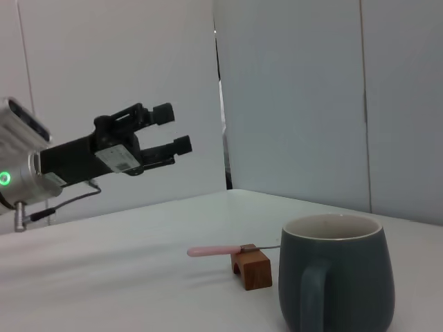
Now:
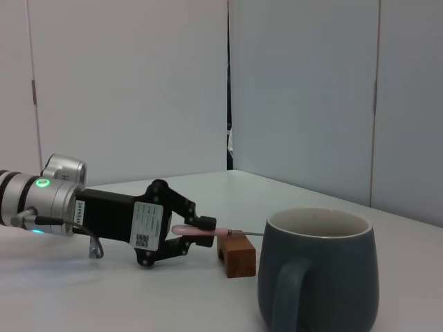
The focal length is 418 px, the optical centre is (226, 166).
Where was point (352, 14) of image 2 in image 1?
[336, 32]
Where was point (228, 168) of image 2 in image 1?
[228, 188]
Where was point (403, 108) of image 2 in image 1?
[393, 115]
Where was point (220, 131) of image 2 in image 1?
[217, 151]
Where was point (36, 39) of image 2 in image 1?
[34, 77]
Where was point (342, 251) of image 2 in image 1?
[358, 250]
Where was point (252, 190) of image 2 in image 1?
[255, 207]
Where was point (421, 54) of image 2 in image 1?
[406, 63]
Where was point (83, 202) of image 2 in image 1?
moved
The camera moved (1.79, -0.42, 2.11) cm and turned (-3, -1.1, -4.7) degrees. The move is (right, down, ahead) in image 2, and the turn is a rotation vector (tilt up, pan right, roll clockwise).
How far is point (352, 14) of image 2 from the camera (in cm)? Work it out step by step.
Same point in image 1: (336, 32)
Lens distortion: small
Corrected for the turn = (336, 32) rotated by (3, 1.1, 4.7) degrees = (358, 17)
Disparity in x = 358 - 352 = 6 px, too small to triangulate
Depth ≈ 66.7 cm
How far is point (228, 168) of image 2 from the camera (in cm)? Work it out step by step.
Same point in image 1: (228, 188)
Lens distortion: small
Corrected for the turn = (228, 188) rotated by (3, 1.1, 4.7) degrees = (235, 167)
Disparity in x = 235 - 228 = 7 px, too small to triangulate
Depth ≈ 106.0 cm
